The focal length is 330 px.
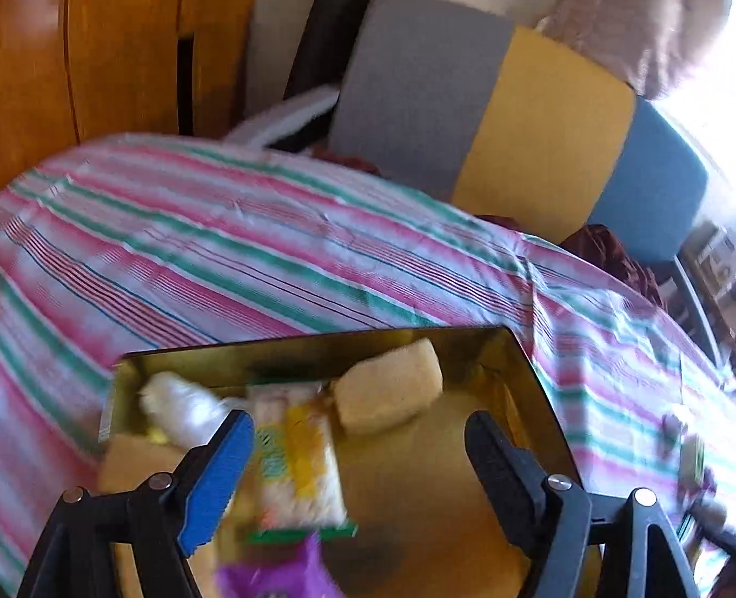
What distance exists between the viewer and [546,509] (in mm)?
61

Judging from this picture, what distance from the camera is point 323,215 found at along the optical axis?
0.36 m

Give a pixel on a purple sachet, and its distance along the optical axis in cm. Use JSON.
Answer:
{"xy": [280, 594], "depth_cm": 11.1}

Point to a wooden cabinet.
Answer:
(69,53)

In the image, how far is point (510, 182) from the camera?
79.0 centimetres

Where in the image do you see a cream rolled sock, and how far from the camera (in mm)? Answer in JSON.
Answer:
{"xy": [393, 383], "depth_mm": 183}

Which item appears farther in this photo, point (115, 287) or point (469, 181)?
point (469, 181)

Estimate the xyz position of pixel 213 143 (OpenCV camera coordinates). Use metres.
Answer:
(-0.230, -0.240, 0.427)

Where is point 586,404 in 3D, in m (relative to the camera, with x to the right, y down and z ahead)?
(0.215, 0.099, 0.263)

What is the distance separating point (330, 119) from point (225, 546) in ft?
3.16

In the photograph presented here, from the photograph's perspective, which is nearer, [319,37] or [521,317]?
[521,317]

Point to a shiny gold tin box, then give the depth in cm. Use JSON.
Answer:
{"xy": [529, 378], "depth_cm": 21.6}

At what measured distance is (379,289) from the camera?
307 mm

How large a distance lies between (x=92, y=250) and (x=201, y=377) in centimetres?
23.4

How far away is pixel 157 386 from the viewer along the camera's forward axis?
0.17 metres

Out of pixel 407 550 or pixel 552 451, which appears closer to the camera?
pixel 407 550

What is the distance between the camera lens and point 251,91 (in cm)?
108.4

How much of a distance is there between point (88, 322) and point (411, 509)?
0.998 ft

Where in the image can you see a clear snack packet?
(296, 459)

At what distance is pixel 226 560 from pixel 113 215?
15.08 inches

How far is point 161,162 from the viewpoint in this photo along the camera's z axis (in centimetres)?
38.9

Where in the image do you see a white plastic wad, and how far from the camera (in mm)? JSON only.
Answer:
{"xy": [183, 405], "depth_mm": 162}

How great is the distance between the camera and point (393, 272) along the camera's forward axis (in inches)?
12.81
